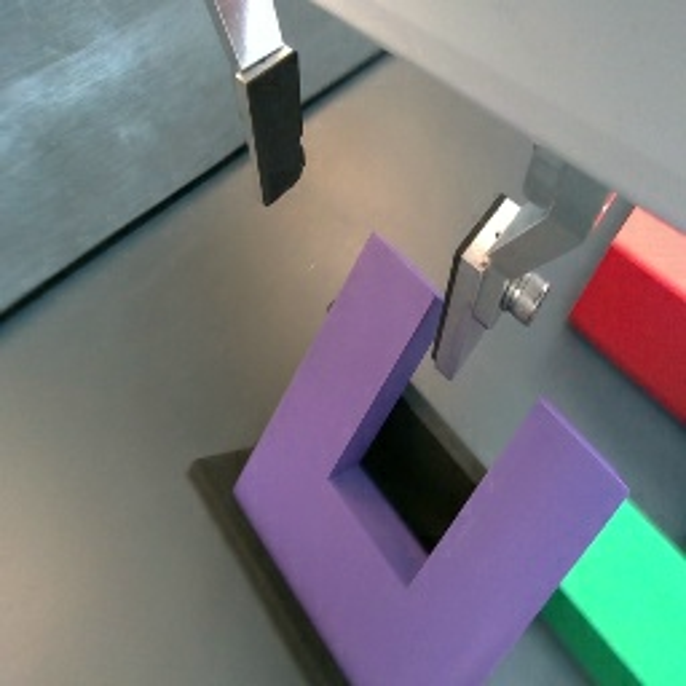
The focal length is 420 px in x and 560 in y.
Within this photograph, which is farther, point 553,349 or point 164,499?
point 553,349

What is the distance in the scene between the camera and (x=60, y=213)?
250mm

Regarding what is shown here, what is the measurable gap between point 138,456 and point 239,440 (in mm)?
52

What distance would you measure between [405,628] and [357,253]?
0.176 m

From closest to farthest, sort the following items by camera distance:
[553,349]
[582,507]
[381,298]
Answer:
[582,507], [381,298], [553,349]

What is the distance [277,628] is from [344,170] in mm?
232

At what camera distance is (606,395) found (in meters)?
0.233

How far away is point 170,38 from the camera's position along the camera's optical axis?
277 millimetres

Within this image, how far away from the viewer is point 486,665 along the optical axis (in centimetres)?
12.9

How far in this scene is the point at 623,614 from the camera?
16.0cm

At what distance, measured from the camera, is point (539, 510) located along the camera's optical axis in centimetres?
12.4

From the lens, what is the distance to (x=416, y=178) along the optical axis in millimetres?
303

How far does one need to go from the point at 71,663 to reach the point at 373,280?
17.5 cm

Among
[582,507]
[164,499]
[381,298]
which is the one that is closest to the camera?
[582,507]

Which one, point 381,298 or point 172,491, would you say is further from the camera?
point 172,491

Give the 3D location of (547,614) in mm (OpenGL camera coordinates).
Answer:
(93, -89, -181)

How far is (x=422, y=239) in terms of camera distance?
0.915 feet

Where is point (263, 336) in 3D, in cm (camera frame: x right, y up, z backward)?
(-4.2, 0.3, -24.5)

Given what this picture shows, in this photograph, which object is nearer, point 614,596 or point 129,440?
point 614,596

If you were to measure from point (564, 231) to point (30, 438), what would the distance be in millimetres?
250

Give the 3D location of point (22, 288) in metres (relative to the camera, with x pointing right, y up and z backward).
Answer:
(-0.183, 0.024, -0.243)

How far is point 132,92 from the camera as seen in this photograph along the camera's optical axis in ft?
0.875

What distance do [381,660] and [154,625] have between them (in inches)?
4.08
